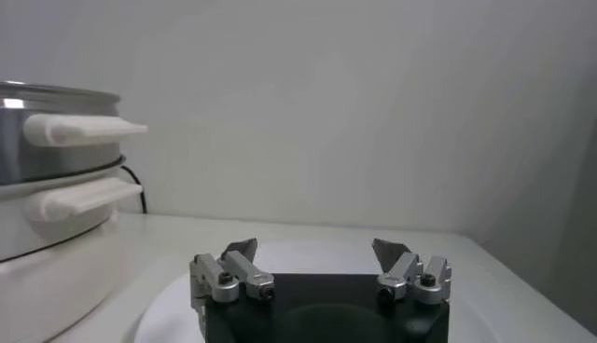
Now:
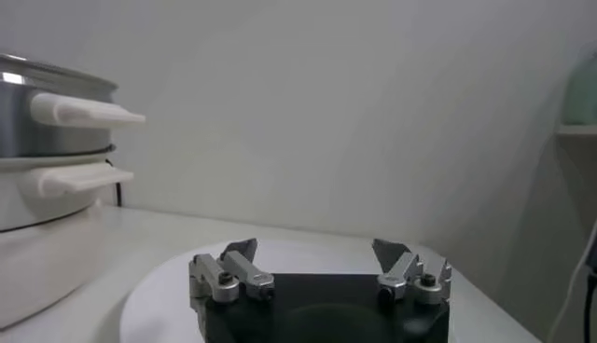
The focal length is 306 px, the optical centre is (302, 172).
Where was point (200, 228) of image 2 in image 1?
[223, 231]
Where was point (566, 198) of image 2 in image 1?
out of view
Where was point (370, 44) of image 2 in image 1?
[386, 21]
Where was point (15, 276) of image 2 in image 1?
[31, 300]
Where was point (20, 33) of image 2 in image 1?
[37, 52]
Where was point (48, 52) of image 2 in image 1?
[65, 68]
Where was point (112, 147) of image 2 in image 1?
[122, 159]
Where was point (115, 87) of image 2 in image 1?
[117, 98]
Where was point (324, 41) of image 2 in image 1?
[335, 24]
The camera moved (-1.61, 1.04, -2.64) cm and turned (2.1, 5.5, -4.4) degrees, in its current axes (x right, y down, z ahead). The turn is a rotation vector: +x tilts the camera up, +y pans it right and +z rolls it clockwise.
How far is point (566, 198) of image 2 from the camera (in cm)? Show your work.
Match in image 1: out of view, so can't triangulate
Depth ≈ 63.1 cm
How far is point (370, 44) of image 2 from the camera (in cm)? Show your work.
Match in image 1: (386, 21)
Lens distortion: small
With the camera's turn undone = (386, 21) rotated by (-2.1, -5.5, 4.4) degrees = (364, 43)
Parallax in x = 364 − 370 = -6 px, too small to triangulate
Depth ≈ 56.6 cm
